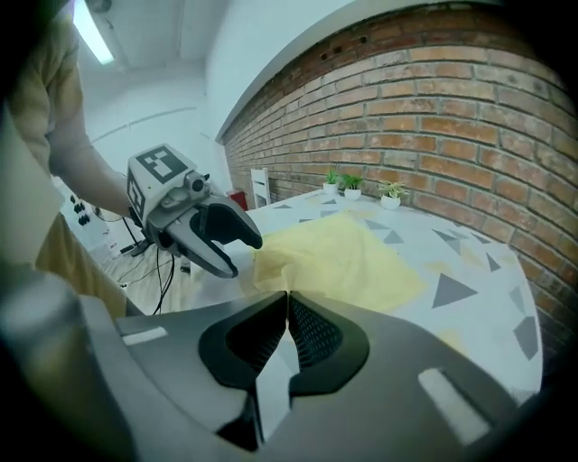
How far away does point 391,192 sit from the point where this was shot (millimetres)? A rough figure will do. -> 345 millimetres.
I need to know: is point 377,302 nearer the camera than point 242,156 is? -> Yes.
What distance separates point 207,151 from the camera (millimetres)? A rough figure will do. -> 1994 millimetres.
